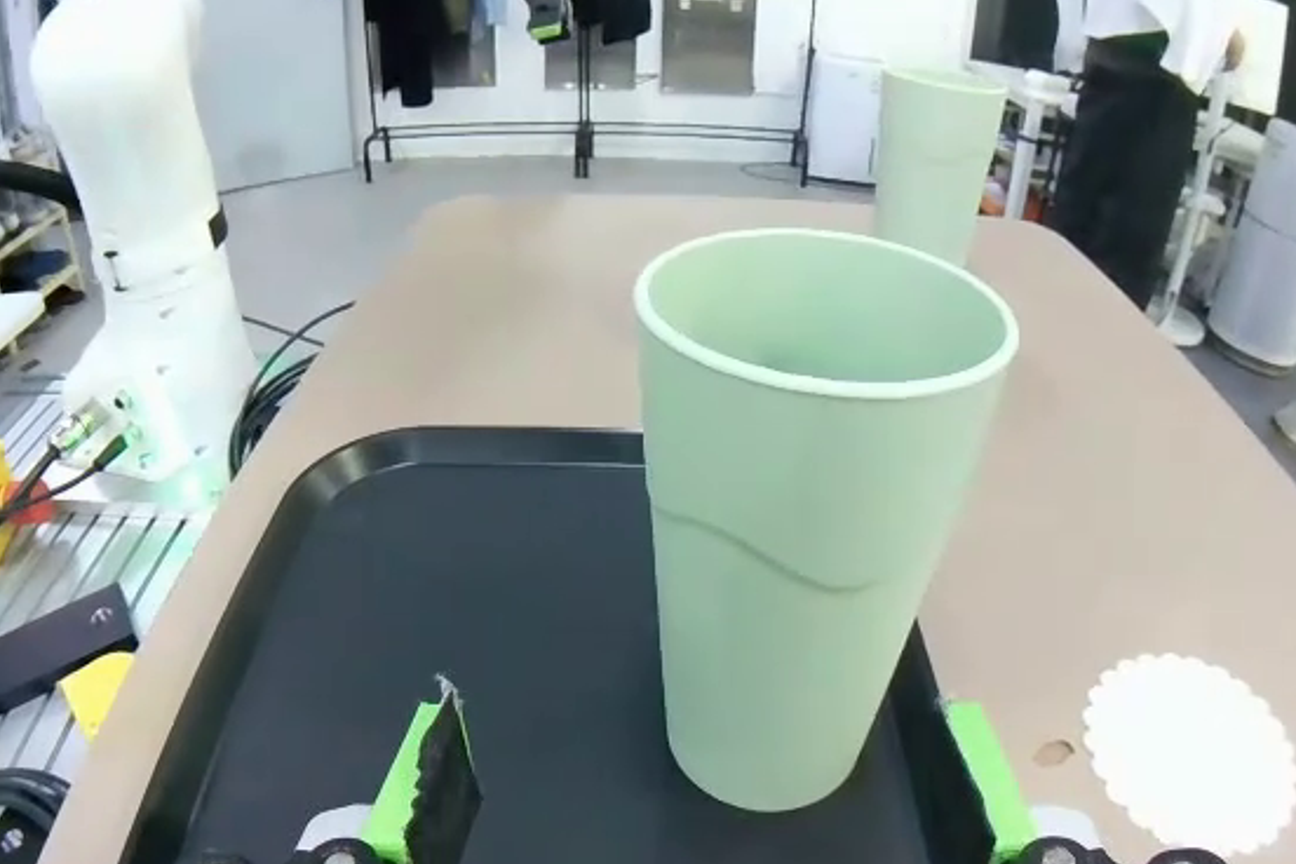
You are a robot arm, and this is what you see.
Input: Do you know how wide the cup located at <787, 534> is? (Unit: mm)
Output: 73 mm
